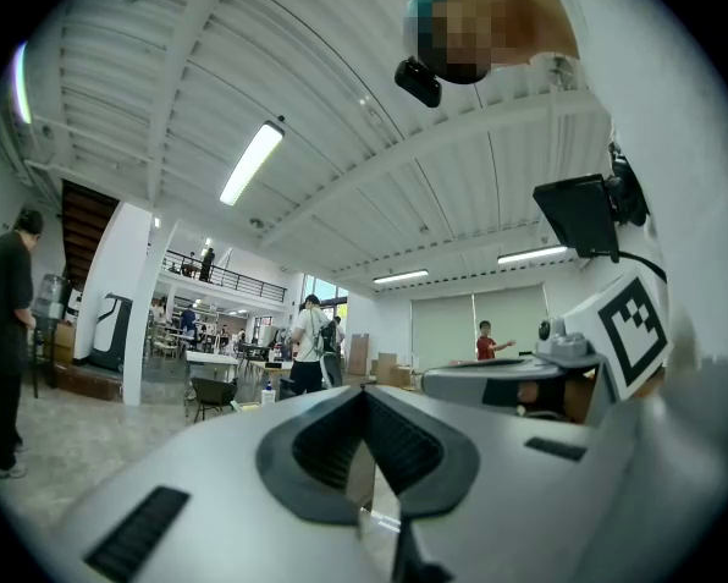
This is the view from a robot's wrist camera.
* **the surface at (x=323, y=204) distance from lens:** 1.86 metres.
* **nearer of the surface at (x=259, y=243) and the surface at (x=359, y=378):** The surface at (x=259, y=243).
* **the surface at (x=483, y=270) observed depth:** 3.53 metres.
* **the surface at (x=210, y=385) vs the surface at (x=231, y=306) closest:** The surface at (x=210, y=385).
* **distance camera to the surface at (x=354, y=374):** 4.64 metres.
